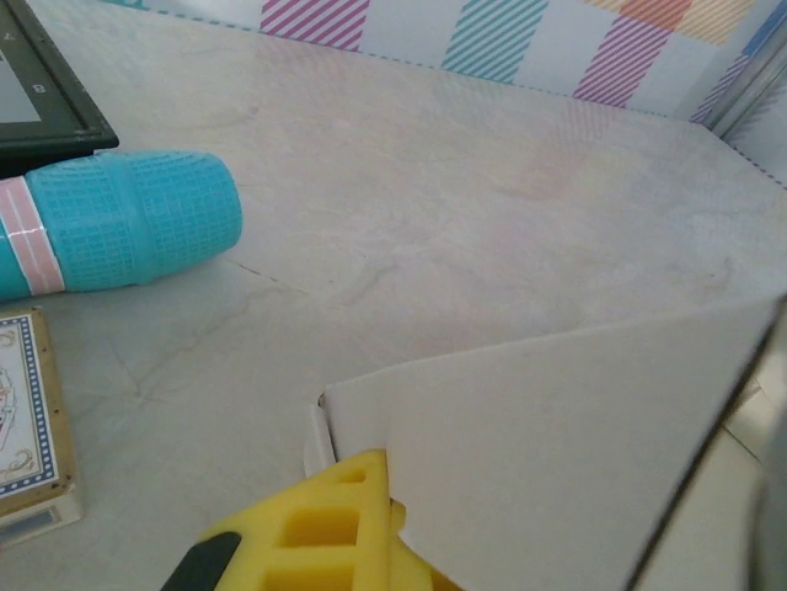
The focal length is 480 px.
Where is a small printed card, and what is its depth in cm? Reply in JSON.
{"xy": [25, 420], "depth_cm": 11.8}
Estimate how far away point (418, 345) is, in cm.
20.2
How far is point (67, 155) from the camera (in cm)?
15.7
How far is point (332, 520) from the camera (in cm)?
7.2
